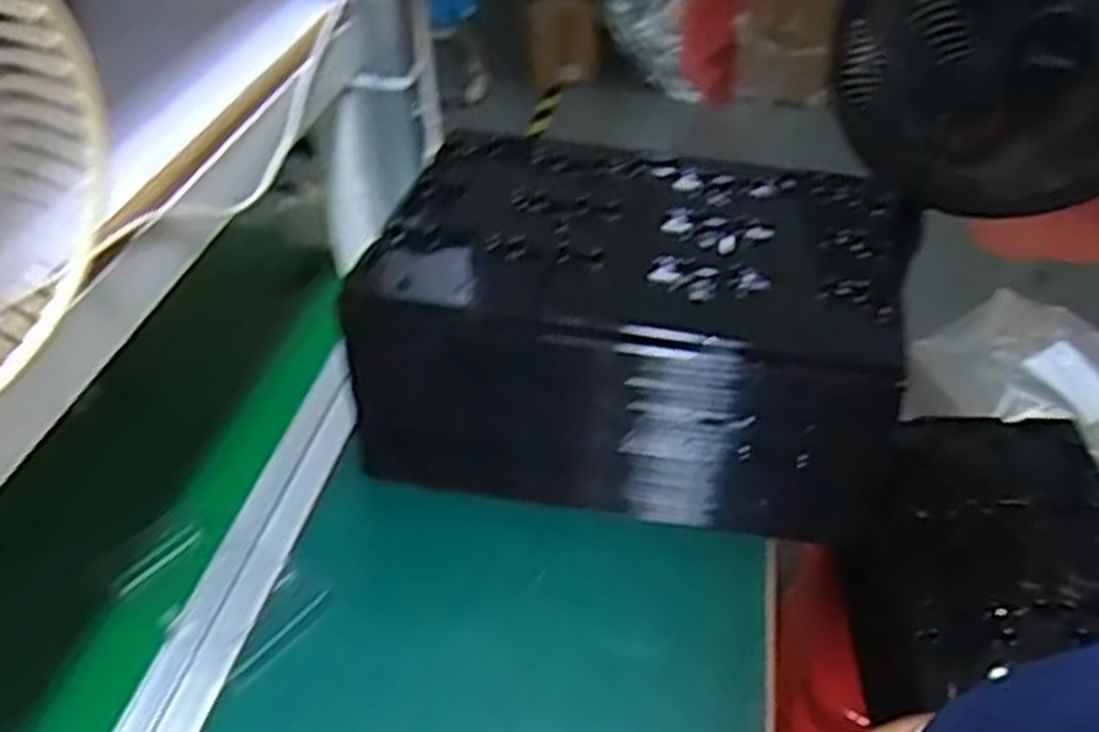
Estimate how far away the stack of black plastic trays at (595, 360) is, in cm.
67.8
